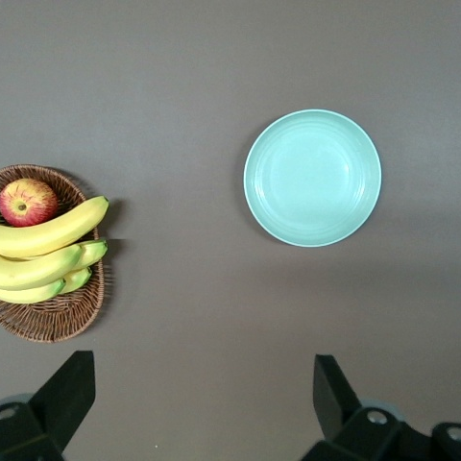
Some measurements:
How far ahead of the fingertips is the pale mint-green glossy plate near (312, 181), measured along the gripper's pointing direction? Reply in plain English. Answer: Roughly 40.8 centimetres ahead of the tips.
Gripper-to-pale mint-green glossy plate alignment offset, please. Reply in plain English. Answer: Move the gripper 13.6 centimetres right and 10.6 centimetres up.
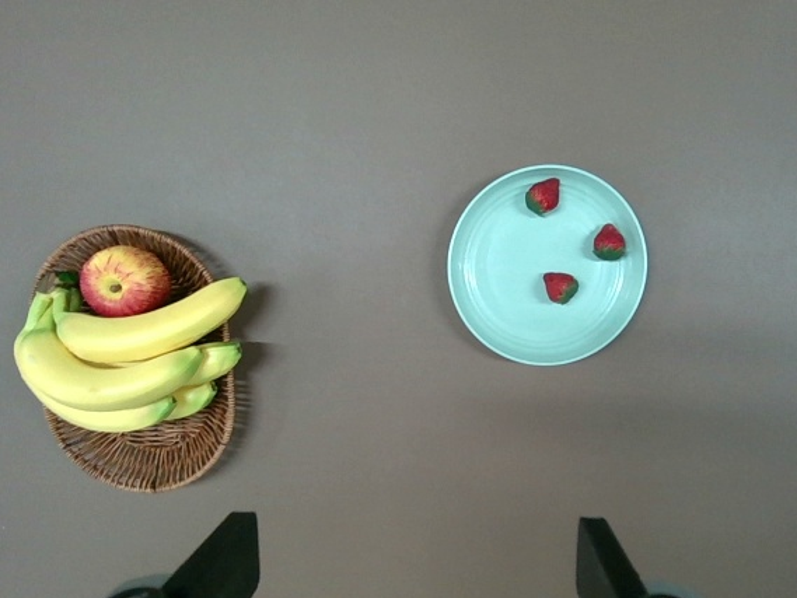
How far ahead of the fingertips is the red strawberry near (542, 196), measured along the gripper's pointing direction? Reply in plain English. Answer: Roughly 37.8 centimetres ahead of the tips.
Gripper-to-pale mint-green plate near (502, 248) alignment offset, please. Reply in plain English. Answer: Move the gripper 6.0 centimetres right and 12.3 centimetres up.
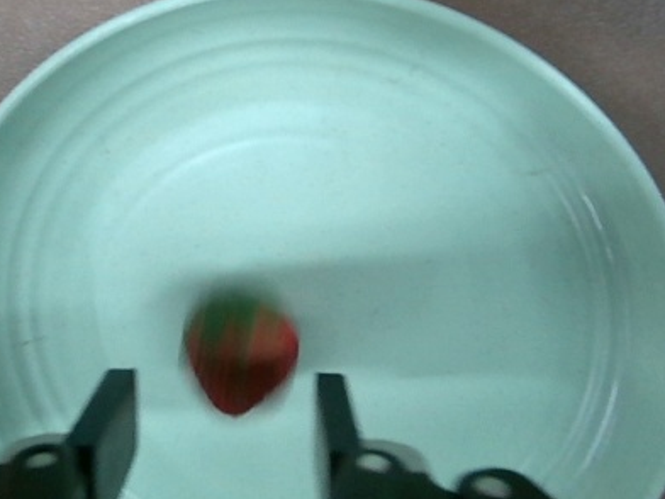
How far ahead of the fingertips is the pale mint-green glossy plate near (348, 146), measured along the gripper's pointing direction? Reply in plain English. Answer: Roughly 1.6 centimetres ahead of the tips.
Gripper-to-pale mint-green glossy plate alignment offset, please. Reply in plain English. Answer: Move the gripper 3.2 centimetres right and 7.1 centimetres up.
